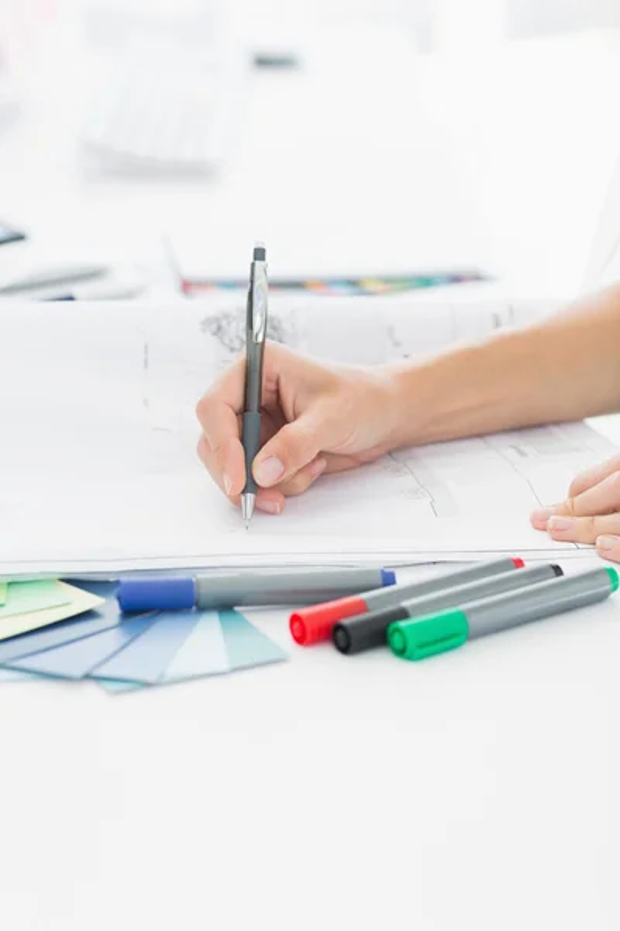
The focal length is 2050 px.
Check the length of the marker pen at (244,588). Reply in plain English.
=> Probably 13.0 cm.
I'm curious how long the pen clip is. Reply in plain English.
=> Looks like 4.0 cm.
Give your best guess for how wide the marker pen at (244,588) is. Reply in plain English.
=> Somewhere near 1.5 cm.
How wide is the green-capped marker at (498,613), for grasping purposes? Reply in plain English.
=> My estimate is 1.6 cm.
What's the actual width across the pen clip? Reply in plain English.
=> Best guess: 0.7 cm.
